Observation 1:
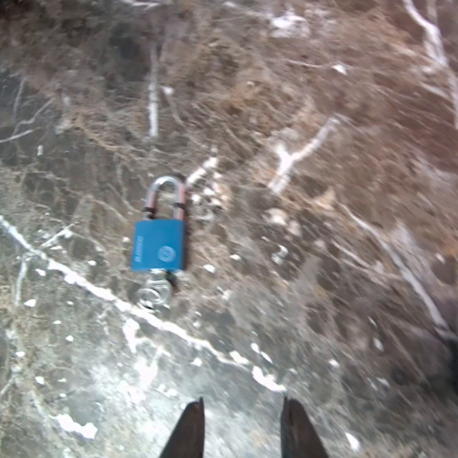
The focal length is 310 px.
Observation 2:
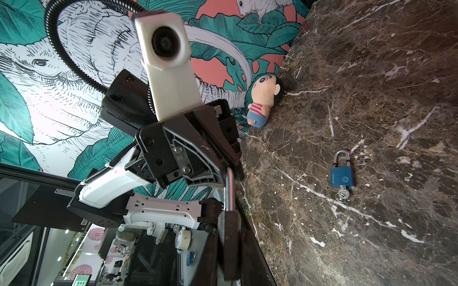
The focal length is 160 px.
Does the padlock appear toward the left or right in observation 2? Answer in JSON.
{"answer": "right"}
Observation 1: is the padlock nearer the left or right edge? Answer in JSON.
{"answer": "left"}
